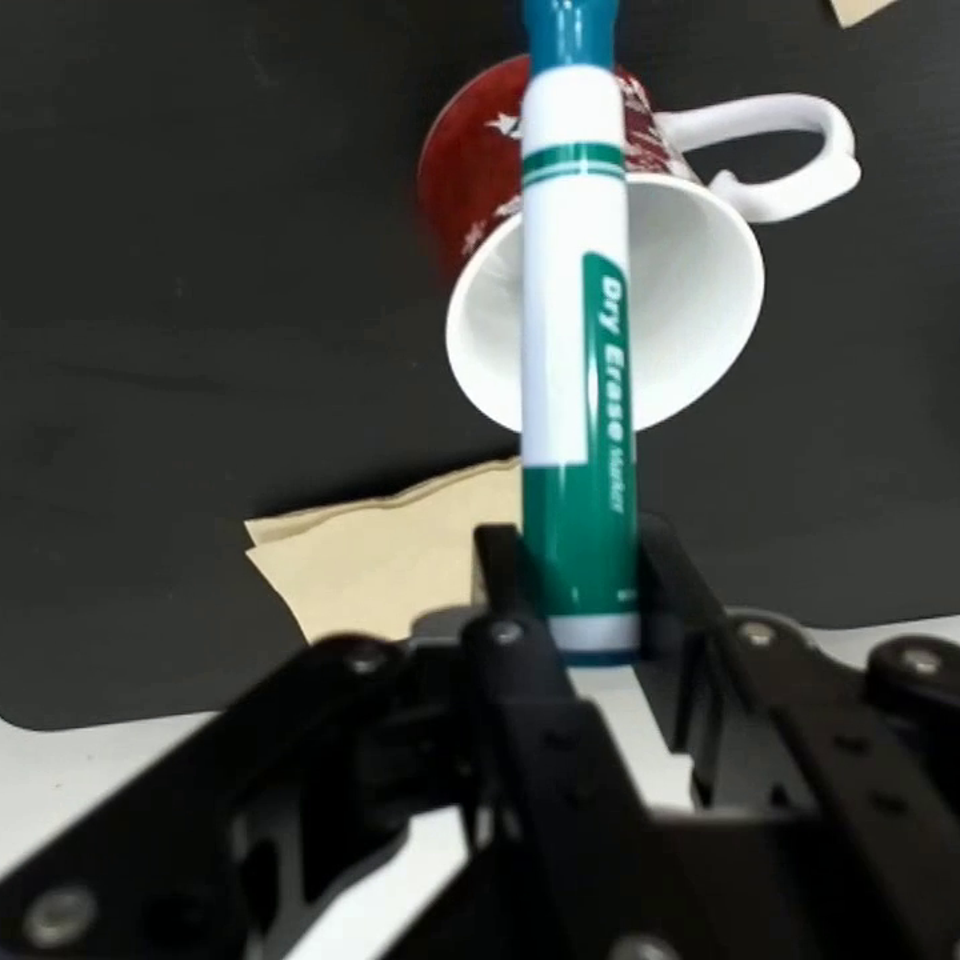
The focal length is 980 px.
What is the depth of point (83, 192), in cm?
33.9
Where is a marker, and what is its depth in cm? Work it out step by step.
Pixel: (578, 422)
Opposite edges: (523, 332), (627, 330)
Apparent size = √((627 − 523)² + (332 − 330)²) = 104 px
Real size ≈ 1.6 cm
Depth = focal length × real size / apparent size = 980 × 1.6 / 104 = 15.1 cm
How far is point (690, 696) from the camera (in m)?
0.137
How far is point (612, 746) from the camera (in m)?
0.097
